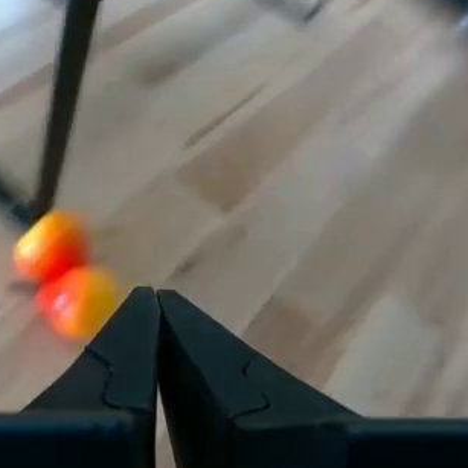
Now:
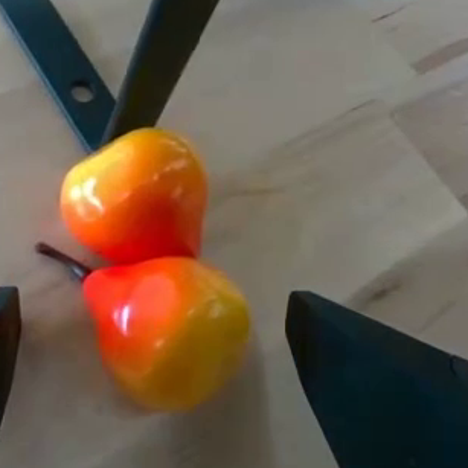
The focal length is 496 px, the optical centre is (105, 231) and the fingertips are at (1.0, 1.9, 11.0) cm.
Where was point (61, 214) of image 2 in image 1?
[16, 264]
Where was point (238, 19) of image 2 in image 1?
[86, 136]
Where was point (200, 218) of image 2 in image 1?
[86, 251]
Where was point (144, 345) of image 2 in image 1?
[70, 311]
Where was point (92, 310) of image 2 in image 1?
[44, 306]
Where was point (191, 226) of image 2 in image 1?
[81, 253]
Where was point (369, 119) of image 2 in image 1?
[164, 179]
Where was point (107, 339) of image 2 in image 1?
[54, 316]
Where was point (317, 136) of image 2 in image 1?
[138, 194]
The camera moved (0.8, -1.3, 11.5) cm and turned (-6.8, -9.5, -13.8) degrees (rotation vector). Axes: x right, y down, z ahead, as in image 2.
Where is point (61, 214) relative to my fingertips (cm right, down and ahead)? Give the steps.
Match in image 1: (16, 264)
Lens distortion: small
Without the rotation = (16, 264) rotated by (6.8, 9.5, 13.8) degrees = (100, 193)
Shift in x = 100 − 61 = 39 px
Pixels from centre = 100 − 105 = -5 px
Depth = (focal length × move right − pixels from centre × move ahead) ÷ shift = (496 × 0.8 − (-5) × 11.5) ÷ 39 = (396.8 − (-57.5)) ÷ 39 = 454.3 ÷ 39 = 11.6 cm
Right of the camera = (x − centre x) × depth ÷ focal length = (61 − 105) × 11.6 ÷ 496 = -1.0 cm
Down from the camera = (y − centre y) × depth ÷ focal length = (214 − 231) × 11.6 ÷ 496 = -0.4 cm
Offset = (right, down, depth) − fingertips = (-1.0, -0.4, 11.6) − (1.0, 1.9, 11.0) = (-2.0, -2.3, 0.6) cm
Between the fingers? no
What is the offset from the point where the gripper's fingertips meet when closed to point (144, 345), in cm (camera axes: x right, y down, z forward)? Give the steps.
Match in image 1: (70, 311)
Lens distortion: small
Without the rotation = (70, 311) rotated by (6.8, 9.5, 13.8) degrees = (141, 251)
Shift in y = 251 − 345 = -94 px
Pixels from centre = 251 − 231 = 20 px
Depth = (focal length × move down − pixels from centre × move ahead) ÷ shift = (496 × (-1.3) − 20 × 11.5) ÷ (-94) = (-644.8 − 230) ÷ (-94) = -874.8 ÷ (-94) = 9.3 cm
Right of the camera = (x − centre x) × depth ÷ focal length = (144 − 105) × 9.3 ÷ 496 = 0.7 cm
Down from the camera = (y − centre y) × depth ÷ focal length = (345 − 231) × 9.3 ÷ 496 = 2.1 cm
Offset = (right, down, depth) − fingertips = (0.7, 2.1, 9.3) − (1.0, 1.9, 11.0) = (-0.3, 0.2, -1.7) cm
Between the fingers? yes
